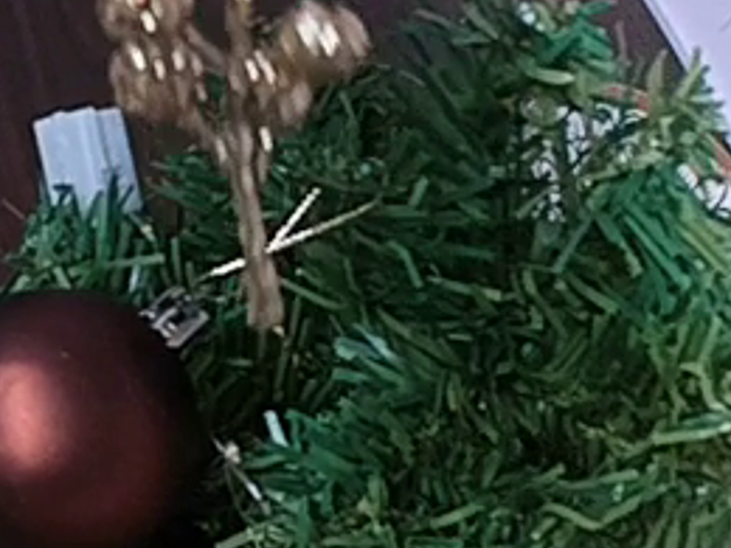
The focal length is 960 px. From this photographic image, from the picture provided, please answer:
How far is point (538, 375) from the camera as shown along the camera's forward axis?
17.5 centimetres

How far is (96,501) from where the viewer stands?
0.457 feet

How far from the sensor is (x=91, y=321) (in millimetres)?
147

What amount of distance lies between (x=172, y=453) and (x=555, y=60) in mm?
89

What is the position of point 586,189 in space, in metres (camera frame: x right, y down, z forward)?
(0.037, -0.013, 0.158)

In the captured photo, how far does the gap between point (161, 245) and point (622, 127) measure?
0.096 m

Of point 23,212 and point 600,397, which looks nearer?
point 600,397

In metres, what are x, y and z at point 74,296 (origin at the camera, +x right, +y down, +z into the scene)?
(-0.047, 0.004, 0.151)

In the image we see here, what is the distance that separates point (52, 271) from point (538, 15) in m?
0.101

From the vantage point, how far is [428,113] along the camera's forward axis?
169mm

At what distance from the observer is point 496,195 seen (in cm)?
16.9

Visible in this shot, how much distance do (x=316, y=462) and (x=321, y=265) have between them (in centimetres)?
3.5

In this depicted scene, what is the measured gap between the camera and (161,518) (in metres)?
0.150

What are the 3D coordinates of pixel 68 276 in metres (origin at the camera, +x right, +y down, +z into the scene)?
(-0.056, 0.001, 0.174)

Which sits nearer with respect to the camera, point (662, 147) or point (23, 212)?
point (662, 147)

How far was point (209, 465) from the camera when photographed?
0.525 feet

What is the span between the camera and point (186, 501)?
159 millimetres

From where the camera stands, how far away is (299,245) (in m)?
0.169

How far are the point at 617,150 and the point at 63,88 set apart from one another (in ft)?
1.163

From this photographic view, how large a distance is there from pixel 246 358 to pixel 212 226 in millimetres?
46
